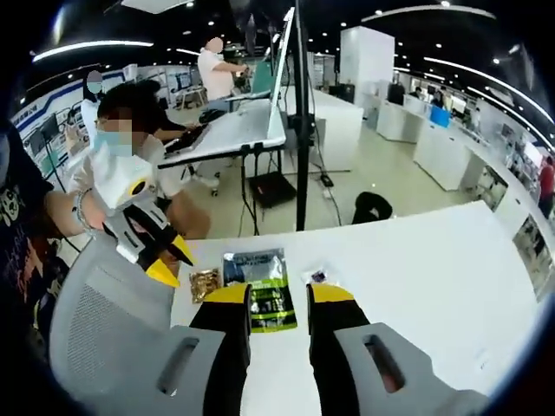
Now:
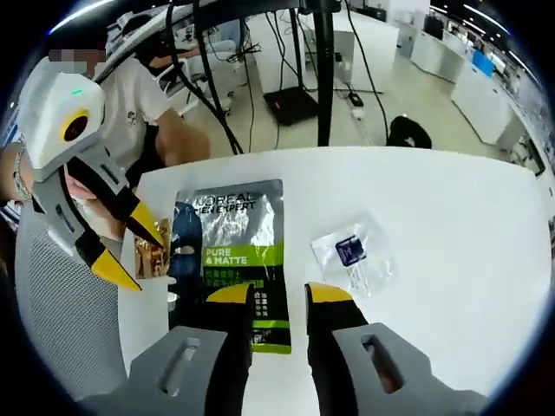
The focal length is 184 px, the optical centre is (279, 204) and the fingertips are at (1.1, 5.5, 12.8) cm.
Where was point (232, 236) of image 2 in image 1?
[260, 275]
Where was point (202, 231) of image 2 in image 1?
[243, 274]
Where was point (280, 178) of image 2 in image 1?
[282, 247]
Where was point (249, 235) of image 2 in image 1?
[268, 275]
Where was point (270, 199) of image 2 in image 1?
[278, 258]
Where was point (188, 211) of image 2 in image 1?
[232, 264]
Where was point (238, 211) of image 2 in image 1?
[260, 264]
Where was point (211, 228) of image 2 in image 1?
[247, 272]
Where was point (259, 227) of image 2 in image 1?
[273, 271]
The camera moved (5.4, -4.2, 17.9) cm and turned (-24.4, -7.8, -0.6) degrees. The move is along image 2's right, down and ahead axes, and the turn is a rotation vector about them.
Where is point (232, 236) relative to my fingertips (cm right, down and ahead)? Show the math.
In image 1: (260, 275)
Lens distortion: small
Without the rotation = (260, 275) rotated by (24.4, 7.8, 0.6) degrees = (286, 193)
Parallax in x = 286 - 232 = 54 px
Pixels from centre = 286 - 279 = 7 px
Depth = (focal length · move right - pixels from centre · move ahead) / parallax = (184 · 5.4 - 7 · 17.9) / 54 = (993.6 - 125.3) / 54 = 868.3 / 54 = 16.1 cm
Right of the camera = (x - centre x) · depth / focal length = (232 - 279) · 16.1 / 184 = -4.1 cm
Down from the camera = (y - centre y) · depth / focal length = (236 - 204) · 16.1 / 184 = 2.8 cm
From the fingertips = (right, down, depth) - fingertips = (-4.1, 2.8, 16.1) - (1.1, 5.5, 12.8) = (-5.2, -2.7, 3.3) cm
Between the fingers? no
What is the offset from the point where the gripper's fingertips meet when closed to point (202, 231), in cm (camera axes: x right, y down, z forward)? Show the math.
In image 1: (243, 274)
Lens distortion: small
Without the rotation = (243, 274) rotated by (24.4, 7.8, 0.6) degrees = (270, 192)
Parallax in x = 270 - 202 = 68 px
Pixels from centre = 270 - 279 = -9 px
Depth = (focal length · move right - pixels from centre · move ahead) / parallax = (184 · 5.4 - (-9) · 17.9) / 68 = (993.6 - (-161.1)) / 68 = 1154.7 / 68 = 17.0 cm
Right of the camera ≈ -7.7 cm
Down from the camera ≈ 2.7 cm
From the fingertips = (right, down, depth) - fingertips = (-7.7, 2.7, 17.0) - (1.1, 5.5, 12.8) = (-8.8, -2.8, 4.2) cm
Between the fingers? no
